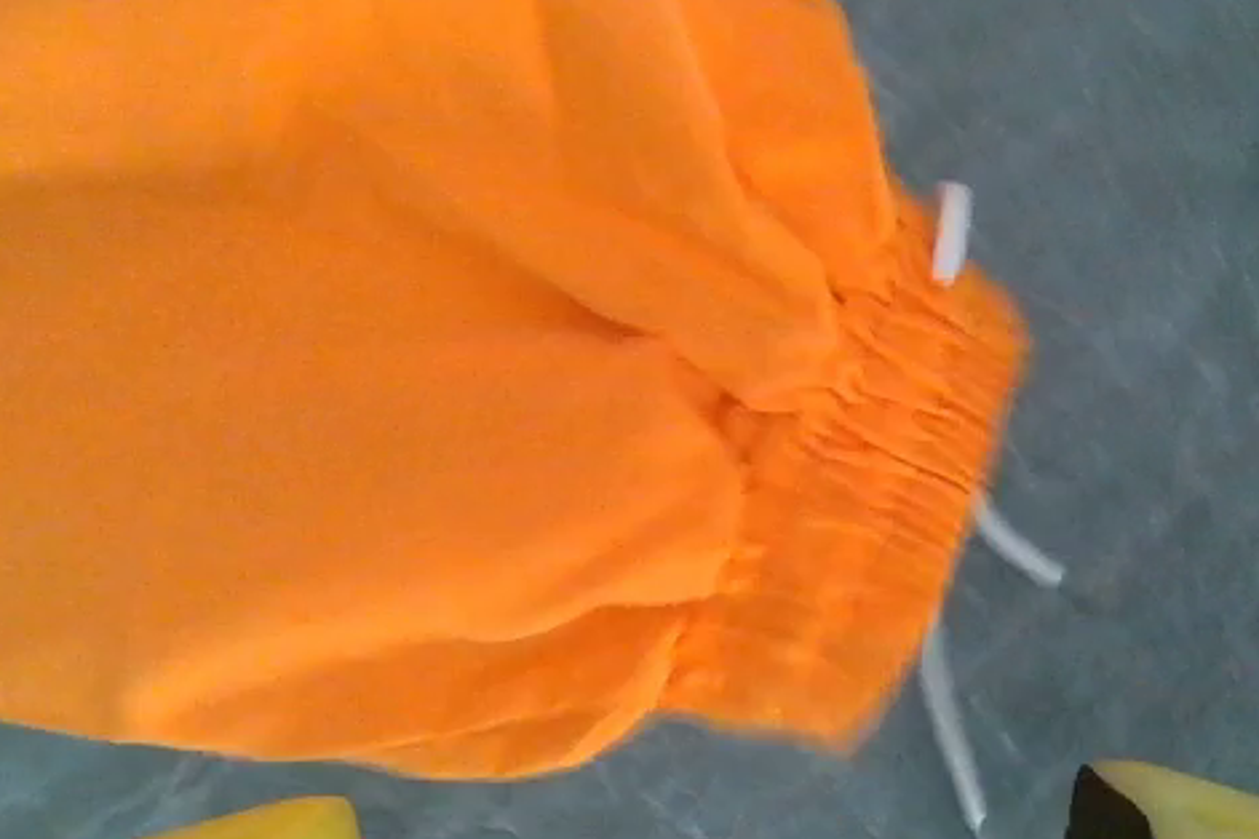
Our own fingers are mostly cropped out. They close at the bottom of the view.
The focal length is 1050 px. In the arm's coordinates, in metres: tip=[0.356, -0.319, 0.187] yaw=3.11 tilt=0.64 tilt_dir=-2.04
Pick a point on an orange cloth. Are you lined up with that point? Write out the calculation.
Orange cloth: at (415, 356)
Spot straight below the gripper: (529, 675)
Gap right in the picture ≈ -0.024 m
Gap up in the picture ≈ 0.064 m
Picture right, in the arm's axes = (cos(yaw), sin(yaw)) = (cos(3.11), sin(3.11)) = (-1.000, 0.032)
Picture up, in the arm's axes = (-sin(yaw), cos(yaw)) = (-0.032, -1.000)
Move = gap right * picture right + gap up * picture up = -0.024 * (-1.000, 0.032) + 0.064 * (-0.032, -1.000) = (0.022, -0.065) m
New position = tip + move = (0.356, -0.319) + (0.022, -0.065) = (0.378, -0.384) m
Distance to move = sqrt(0.022^2 + (-0.065)^2) = 0.069 m
Lined up (within 0.02 m)? 0.069 >= 0.02, so no
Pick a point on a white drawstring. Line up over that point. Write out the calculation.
White drawstring: at (1009, 543)
Spot straight below the gripper: (529, 675)
Gap right in the picture ≈ 0.136 m
Gap up in the picture ≈ 0.027 m
Picture right, in the arm's axes = (cos(yaw), sin(yaw)) = (cos(3.11), sin(3.11)) = (-1.000, 0.032)
Picture up, in the arm's axes = (-sin(yaw), cos(yaw)) = (-0.032, -1.000)
Move = gap right * picture right + gap up * picture up = 0.136 * (-1.000, 0.032) + 0.027 * (-0.032, -1.000) = (-0.137, -0.023) m
New position = tip + move = (0.356, -0.319) + (-0.137, -0.023) = (0.219, -0.342) m
Distance to move = sqrt((-0.137)^2 + (-0.023)^2) = 0.139 m
Already lined up (within 0.02 m)? 0.139 >= 0.02, so no
